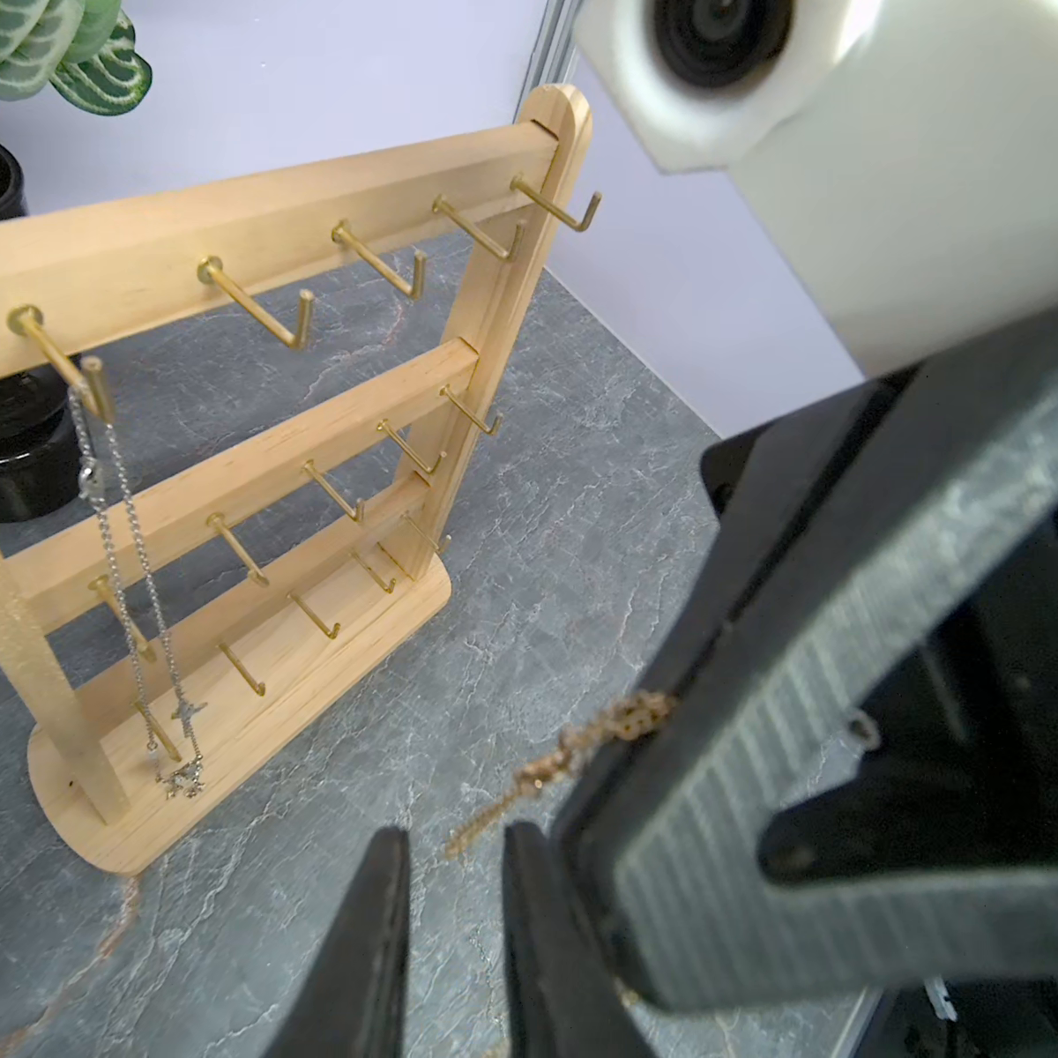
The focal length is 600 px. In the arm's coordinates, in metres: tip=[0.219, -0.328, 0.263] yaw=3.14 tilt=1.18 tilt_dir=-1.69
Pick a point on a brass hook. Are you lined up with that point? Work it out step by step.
Brass hook: at (212, 277)
Where the gripper would land, going straight down: (446, 858)
Offset right in the image ≈ -0.061 m
Offset up in the image ≈ 0.108 m
Image right, in the arm's axes = (cos(yaw), sin(yaw)) = (cos(3.14), sin(3.14)) = (-1.000, 0.002)
Image up, in the arm's axes = (-sin(yaw), cos(yaw)) = (-0.002, -1.000)
Move = offset right × image right + offset up × image up = -0.061 × (-1.000, 0.002) + 0.108 × (-0.002, -1.000) = (0.061, -0.108) m
New position = tip + move = (0.219, -0.328) + (0.061, -0.108) = (0.280, -0.436) m
Length of the move = √(0.061² + (-0.108)²) = 0.124 m
Lined up (within 0.02 m)? 0.124 ≥ 0.02, so no
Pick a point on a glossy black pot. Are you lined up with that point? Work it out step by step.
Glossy black pot: at (6, 428)
Where the gripper would land, going straight down: (446, 858)
Offset right in the image ≈ -0.196 m
Offset up in the image ≈ 0.217 m
Image right, in the arm's axes = (cos(yaw), sin(yaw)) = (cos(3.14), sin(3.14)) = (-1.000, 0.002)
Image up, in the arm's axes = (-sin(yaw), cos(yaw)) = (-0.002, -1.000)
Move = offset right × image right + offset up × image up = -0.196 × (-1.000, 0.002) + 0.217 × (-0.002, -1.000) = (0.196, -0.217) m
New position = tip + move = (0.219, -0.328) + (0.196, -0.217) = (0.415, -0.545) m
Length of the move = √(0.196² + (-0.217)²) = 0.292 m
Lined up (within 0.02 m)? 0.292 ≥ 0.02, so no
